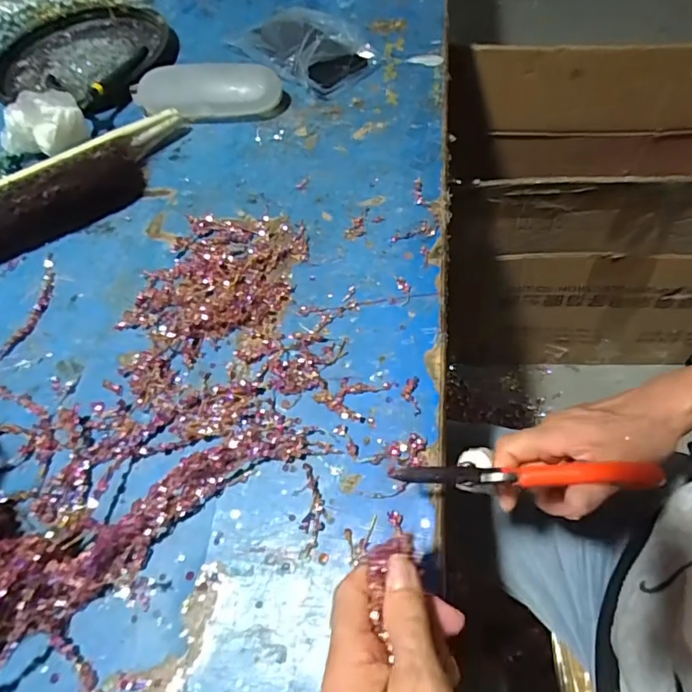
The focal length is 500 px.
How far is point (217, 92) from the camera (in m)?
0.54
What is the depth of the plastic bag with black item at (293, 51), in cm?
62.0
